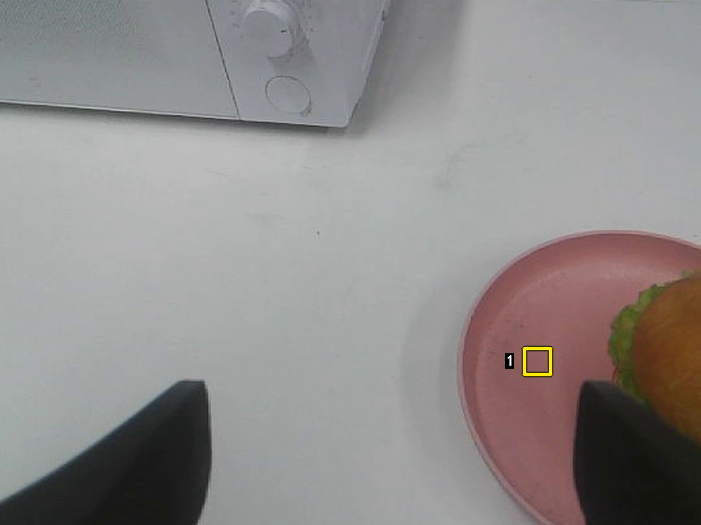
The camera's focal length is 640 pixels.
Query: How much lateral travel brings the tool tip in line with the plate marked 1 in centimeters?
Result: Right by 9.1 cm.
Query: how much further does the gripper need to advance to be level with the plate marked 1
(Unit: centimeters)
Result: 23.9 cm.
